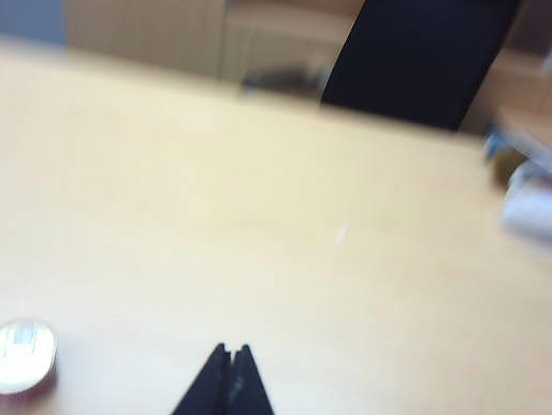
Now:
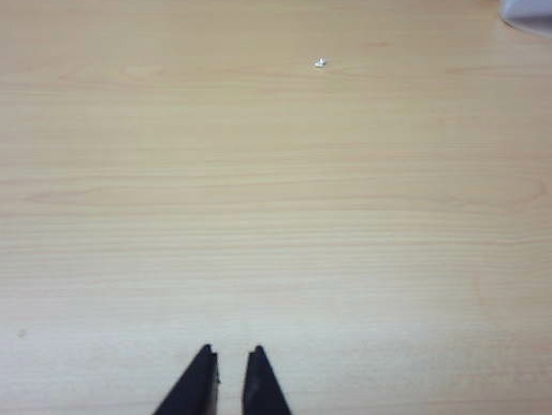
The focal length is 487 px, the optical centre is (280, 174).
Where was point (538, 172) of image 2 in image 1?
[488, 400]
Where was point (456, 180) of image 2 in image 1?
[424, 394]
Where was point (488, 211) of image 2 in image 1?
out of view
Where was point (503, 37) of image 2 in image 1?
[495, 242]
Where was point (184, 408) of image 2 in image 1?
on the gripper
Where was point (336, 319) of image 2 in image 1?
out of view
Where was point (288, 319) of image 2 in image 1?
out of view
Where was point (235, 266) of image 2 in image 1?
out of view
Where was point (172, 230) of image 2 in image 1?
hidden
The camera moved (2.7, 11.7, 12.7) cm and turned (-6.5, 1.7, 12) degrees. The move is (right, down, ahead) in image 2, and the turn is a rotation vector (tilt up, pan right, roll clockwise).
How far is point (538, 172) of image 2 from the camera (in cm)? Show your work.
Same point in image 1: (488, 400)
Lens distortion: small
Corrected for the turn = (488, 400) rotated by (6.5, -1.7, -12) degrees = (498, 291)
Shift in y = 291 - 172 = 119 px
Pixels from centre = 291 - 174 = 117 px
Depth = (focal length * move down - pixels from centre * move ahead) / shift = (487 * 11.7 - 117 * 12.7) / 119 = (5697.9 - 1485.9) / 119 = 4212 / 119 = 35.4 cm
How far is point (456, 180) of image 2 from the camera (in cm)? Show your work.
Same point in image 1: (424, 394)
Lens distortion: small
Corrected for the turn = (424, 394) rotated by (6.5, -1.7, -12) degrees = (438, 298)
Shift in y = 298 - 180 = 118 px
Pixels from centre = 298 - 174 = 124 px
Depth = (focal length * move down - pixels from centre * move ahead) / shift = (487 * 11.7 - 124 * 12.7) / 118 = (5697.9 - 1574.8) / 118 = 4123.1 / 118 = 34.9 cm
